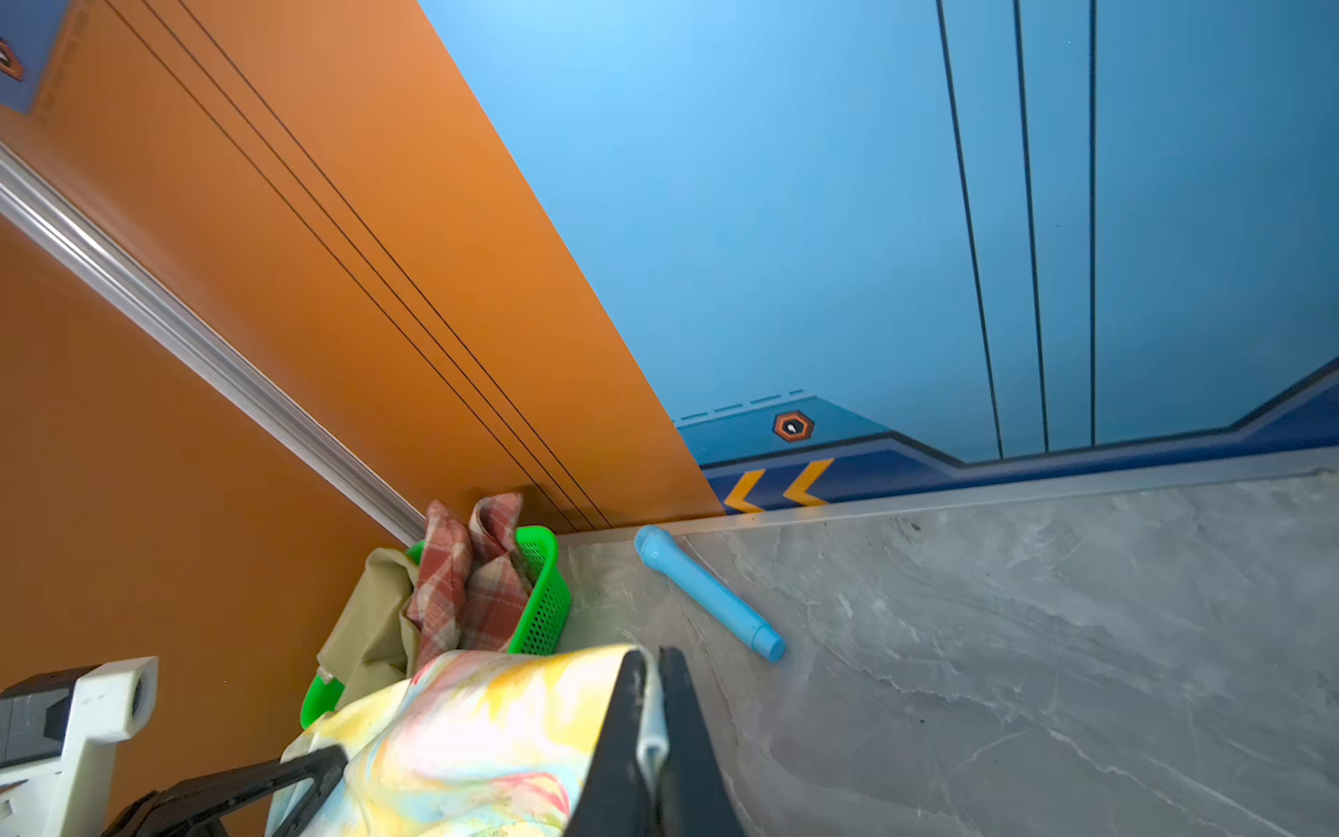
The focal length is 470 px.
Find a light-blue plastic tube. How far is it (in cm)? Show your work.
Position in the image: (662, 556)
Edges: (638, 532), (779, 658)
Apparent size = √((779 − 638)² + (658 − 532)²) = 189 px
Physical size ≈ 22.4 cm
Depth = focal length × physical size ÷ apparent size = 470 × 22.4 ÷ 189 = 55.7 cm
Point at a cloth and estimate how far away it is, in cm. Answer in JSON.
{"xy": [467, 602], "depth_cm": 61.3}
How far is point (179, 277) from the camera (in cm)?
63.4
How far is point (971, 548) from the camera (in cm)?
45.2
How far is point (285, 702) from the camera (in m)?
0.711
